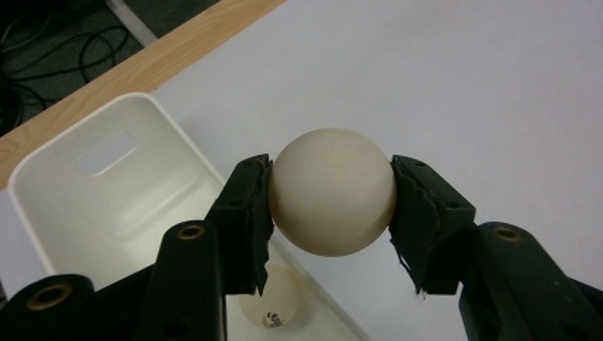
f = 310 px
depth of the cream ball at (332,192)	8.4cm.
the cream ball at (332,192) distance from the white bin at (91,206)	22.7cm.
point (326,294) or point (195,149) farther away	Point (326,294).
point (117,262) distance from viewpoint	23.6cm.
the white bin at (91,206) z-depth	23.5cm.
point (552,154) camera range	25.8cm.
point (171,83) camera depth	33.5cm.
